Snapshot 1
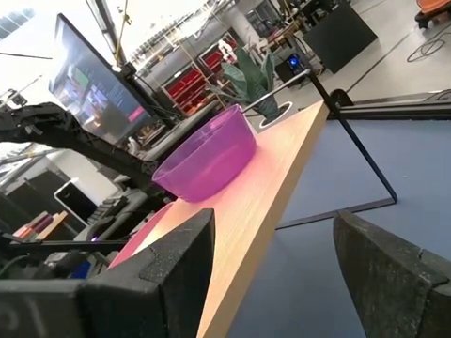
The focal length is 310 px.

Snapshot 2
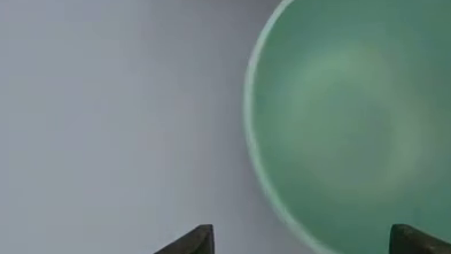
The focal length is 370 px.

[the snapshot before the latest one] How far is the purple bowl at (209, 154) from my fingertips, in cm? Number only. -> 15.6
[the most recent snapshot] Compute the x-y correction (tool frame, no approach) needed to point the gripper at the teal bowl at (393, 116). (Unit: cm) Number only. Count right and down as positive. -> (7.5, -0.7)
